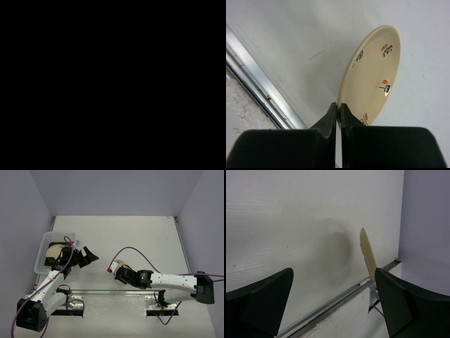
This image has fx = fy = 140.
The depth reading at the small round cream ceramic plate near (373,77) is 8.0 inches.
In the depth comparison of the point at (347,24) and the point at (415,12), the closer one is the point at (347,24).
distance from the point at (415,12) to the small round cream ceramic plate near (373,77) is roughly 8.0 inches
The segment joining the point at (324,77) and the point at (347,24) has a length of 4.2 inches.
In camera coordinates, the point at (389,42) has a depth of 7.5 inches.
